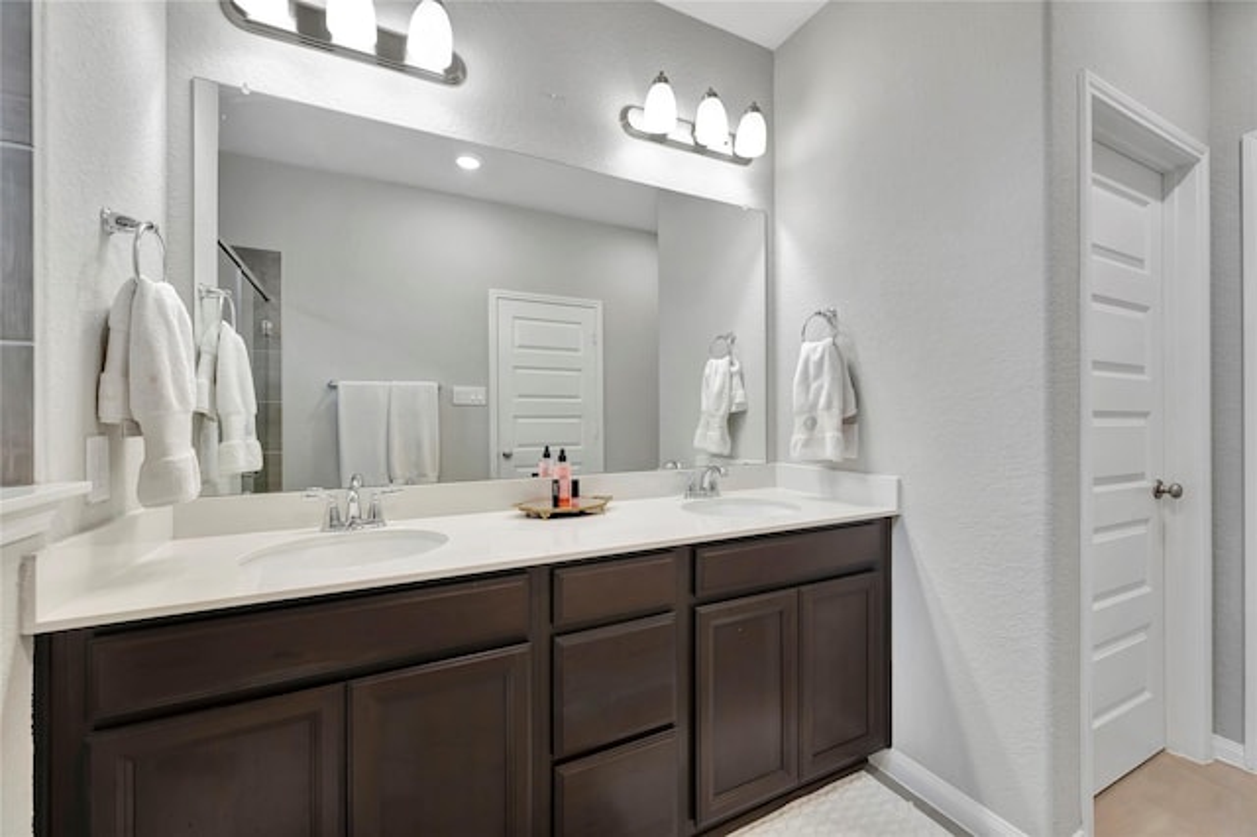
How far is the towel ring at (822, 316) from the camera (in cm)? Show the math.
Opposite edges: (801, 325), (838, 325)
Actual span ≈ 14.1 cm
Span in pixels = 838 - 801 = 37 px
Focal length ≈ 540 px
Distance = focal length · actual span / span in pixels = 540 · 14.1 / 37 = 205.8 cm
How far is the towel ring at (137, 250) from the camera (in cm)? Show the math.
Opposite edges: (153, 222), (153, 279)
Actual span ≈ 12.2 cm
Span in pixels = 279 - 222 = 57 px
Distance = focal length · actual span / span in pixels = 540 · 12.2 / 57 = 115.6 cm
